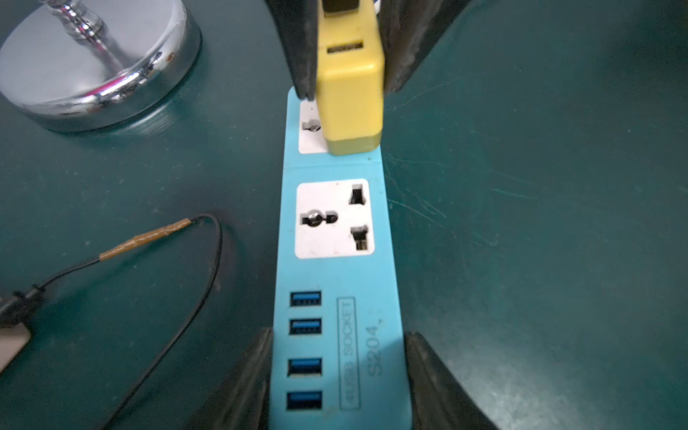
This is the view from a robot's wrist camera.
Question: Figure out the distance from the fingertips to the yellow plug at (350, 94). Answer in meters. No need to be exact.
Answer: about 0.09 m

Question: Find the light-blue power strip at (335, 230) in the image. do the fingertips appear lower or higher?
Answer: lower

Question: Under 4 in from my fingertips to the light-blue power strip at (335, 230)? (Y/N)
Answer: Y

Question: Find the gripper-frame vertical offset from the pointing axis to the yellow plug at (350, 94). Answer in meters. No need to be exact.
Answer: up 0.08 m

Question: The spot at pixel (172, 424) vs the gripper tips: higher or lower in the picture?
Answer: lower

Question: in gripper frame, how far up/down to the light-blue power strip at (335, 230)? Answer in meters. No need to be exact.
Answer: up 0.04 m

